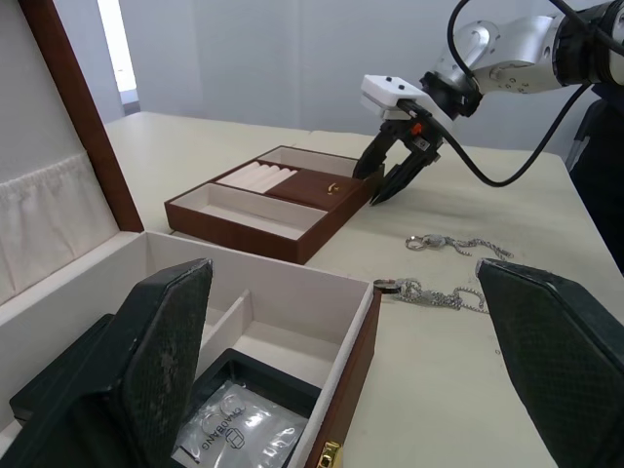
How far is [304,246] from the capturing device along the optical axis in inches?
12.71

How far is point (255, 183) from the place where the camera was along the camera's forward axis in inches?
16.59

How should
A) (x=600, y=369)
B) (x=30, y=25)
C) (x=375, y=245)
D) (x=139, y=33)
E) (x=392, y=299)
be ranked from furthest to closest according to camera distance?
(x=139, y=33) → (x=375, y=245) → (x=392, y=299) → (x=30, y=25) → (x=600, y=369)

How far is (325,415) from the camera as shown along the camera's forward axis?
0.151 meters

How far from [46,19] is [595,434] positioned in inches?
11.43

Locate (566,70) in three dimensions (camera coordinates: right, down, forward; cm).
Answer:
(21.1, -13.4, 31.5)

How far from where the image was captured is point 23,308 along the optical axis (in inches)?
7.54

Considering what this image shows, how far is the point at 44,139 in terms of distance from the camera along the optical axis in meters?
0.225

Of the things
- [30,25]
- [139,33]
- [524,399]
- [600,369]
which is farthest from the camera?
[139,33]

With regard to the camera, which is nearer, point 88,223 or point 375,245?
point 88,223

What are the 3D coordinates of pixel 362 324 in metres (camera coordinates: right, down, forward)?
(0.025, 0.046, 0.195)

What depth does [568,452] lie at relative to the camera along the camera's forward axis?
6.7 centimetres

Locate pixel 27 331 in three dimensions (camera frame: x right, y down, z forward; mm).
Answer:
(-144, 50, 193)

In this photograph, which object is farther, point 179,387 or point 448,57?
point 448,57

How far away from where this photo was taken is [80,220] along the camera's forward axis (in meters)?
0.244

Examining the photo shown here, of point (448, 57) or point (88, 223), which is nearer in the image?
point (88, 223)

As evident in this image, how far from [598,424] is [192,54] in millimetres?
938

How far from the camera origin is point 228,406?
195mm

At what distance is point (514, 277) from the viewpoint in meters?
0.083

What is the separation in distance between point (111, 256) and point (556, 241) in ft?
1.246

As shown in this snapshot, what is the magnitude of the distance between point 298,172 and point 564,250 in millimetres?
278

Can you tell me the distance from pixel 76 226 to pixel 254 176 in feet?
0.732

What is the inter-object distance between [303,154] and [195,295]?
1.418 feet
